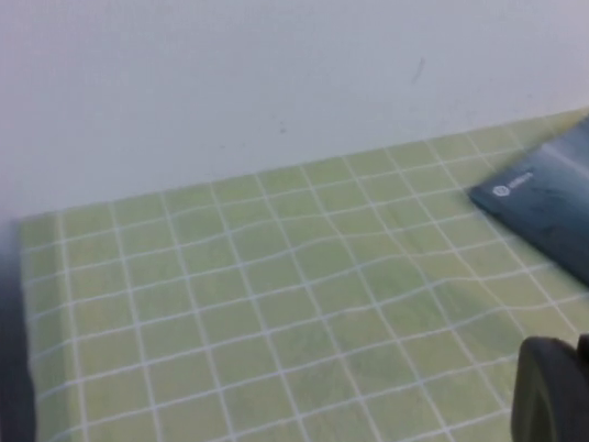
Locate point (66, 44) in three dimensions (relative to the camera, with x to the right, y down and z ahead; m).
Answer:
(-0.188, -0.146, 0.555)

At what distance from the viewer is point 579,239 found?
0.649 meters

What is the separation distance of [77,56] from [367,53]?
0.275m

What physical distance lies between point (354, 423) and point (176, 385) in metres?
0.141

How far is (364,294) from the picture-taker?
1.953 feet

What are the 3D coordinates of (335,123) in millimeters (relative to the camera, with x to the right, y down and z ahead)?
(44, -105, 714)

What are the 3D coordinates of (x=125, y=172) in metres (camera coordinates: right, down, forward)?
(-0.169, -0.049, 0.672)

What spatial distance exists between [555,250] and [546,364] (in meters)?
0.579

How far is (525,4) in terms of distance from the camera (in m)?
0.692

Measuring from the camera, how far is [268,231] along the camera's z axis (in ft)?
2.154

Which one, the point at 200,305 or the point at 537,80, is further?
the point at 537,80

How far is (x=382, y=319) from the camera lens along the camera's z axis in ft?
1.882

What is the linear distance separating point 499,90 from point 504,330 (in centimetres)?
32.0

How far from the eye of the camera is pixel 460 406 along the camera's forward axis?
51.1 centimetres

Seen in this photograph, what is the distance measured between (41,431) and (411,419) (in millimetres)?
274

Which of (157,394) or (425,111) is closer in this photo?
(157,394)

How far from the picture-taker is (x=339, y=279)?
609 millimetres

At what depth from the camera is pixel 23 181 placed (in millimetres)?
641

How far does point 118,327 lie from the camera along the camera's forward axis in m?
0.567

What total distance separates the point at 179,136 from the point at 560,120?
467 millimetres
